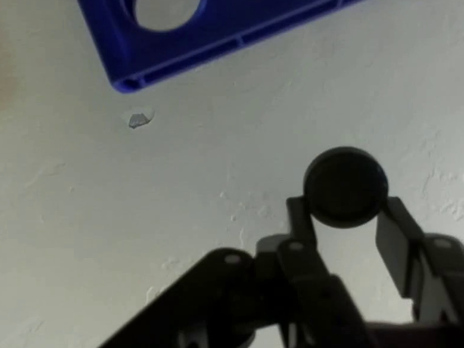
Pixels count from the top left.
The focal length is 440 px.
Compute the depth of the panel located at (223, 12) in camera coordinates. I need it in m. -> It's about 0.137 m away.
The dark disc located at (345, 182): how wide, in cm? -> It's about 3.2 cm across.
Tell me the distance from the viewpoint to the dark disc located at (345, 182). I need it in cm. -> Roughly 16.7 cm.
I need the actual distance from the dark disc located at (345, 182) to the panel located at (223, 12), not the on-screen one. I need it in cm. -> Around 7.6 cm.
